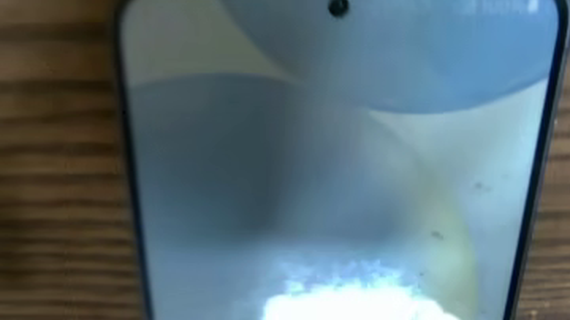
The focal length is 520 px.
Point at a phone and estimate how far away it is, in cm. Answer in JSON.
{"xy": [341, 94], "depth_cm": 9.1}
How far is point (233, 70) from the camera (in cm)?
9.0
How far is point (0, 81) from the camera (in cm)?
9.7
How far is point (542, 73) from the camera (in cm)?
8.8
